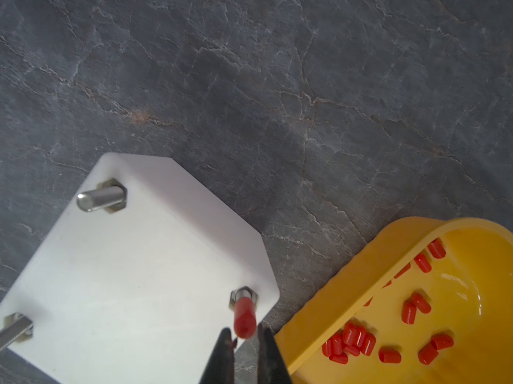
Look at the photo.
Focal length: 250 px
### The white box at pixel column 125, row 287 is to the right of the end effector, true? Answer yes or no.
no

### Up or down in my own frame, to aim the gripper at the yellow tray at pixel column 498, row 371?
To aim directly at the yellow tray at pixel column 498, row 371, the end effector must shift, in its own frame, down.

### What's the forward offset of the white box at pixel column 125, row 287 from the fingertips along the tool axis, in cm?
Along the tool axis, the white box at pixel column 125, row 287 sits beyond the tool tip by 2.7 centimeters.

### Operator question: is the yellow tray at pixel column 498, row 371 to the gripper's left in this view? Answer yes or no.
no

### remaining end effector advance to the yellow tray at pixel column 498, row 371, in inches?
To be level with the yellow tray at pixel column 498, row 371, the gripper must still advance 2.9 inches.

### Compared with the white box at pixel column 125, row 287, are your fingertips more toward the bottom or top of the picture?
The fingertips are nearer the bottom of the picture than the white box at pixel column 125, row 287.

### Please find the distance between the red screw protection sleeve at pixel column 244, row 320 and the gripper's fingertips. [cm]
Measured from the fingertips, the red screw protection sleeve at pixel column 244, row 320 is 0.8 centimeters away.

